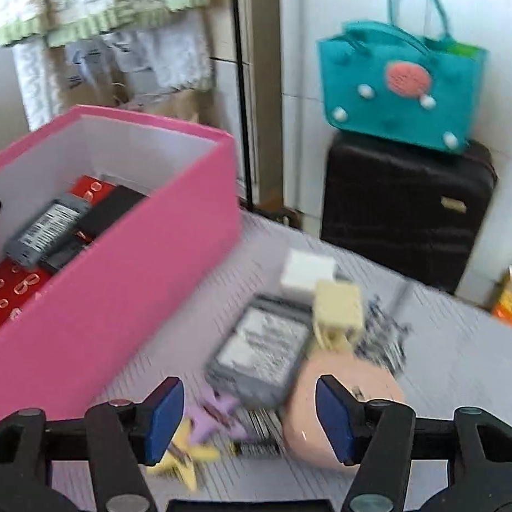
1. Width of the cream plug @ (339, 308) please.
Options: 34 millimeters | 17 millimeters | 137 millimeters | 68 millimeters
34 millimeters
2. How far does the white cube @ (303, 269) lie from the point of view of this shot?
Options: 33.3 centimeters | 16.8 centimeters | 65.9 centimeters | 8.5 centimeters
33.3 centimeters
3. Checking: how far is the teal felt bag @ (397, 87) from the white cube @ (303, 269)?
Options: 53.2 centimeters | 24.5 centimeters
53.2 centimeters
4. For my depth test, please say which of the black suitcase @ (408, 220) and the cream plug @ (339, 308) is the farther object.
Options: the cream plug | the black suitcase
the black suitcase
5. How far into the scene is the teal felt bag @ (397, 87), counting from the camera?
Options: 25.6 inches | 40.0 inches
25.6 inches
